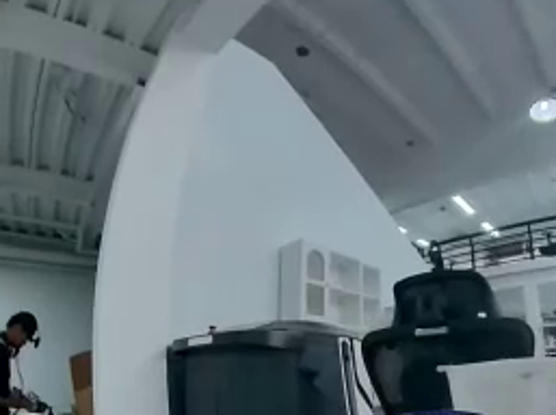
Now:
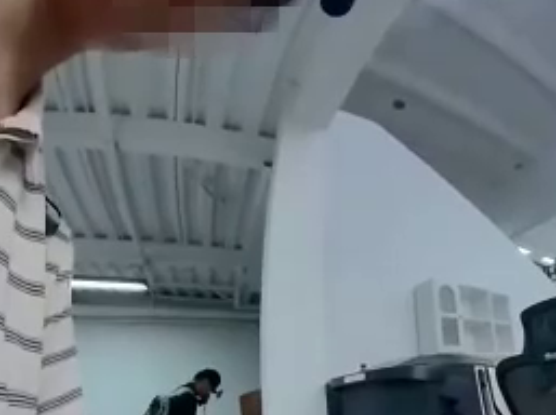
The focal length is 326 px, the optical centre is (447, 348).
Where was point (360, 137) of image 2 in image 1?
[250, 73]
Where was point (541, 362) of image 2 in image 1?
[411, 337]
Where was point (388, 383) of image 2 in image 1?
[240, 349]
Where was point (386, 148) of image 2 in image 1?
[277, 92]
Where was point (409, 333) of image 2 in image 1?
[270, 296]
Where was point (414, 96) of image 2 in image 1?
[320, 46]
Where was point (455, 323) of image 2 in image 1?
[321, 291]
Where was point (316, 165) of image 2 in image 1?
[195, 91]
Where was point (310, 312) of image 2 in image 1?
[157, 260]
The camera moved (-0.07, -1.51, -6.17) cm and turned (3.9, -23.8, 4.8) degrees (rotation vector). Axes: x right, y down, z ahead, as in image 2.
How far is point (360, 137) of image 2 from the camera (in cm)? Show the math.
Same point in image 1: (250, 73)
Lens distortion: too large to triangulate
Depth ≈ 276.4 cm
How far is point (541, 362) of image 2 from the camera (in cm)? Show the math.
Same point in image 1: (411, 337)
Lens distortion: small
Corrected for the turn = (411, 337) rotated by (-3.9, 23.8, -4.8) degrees = (550, 357)
Shift in x = 550 - 541 = 9 px, too small to triangulate
Depth ≈ 92.3 cm
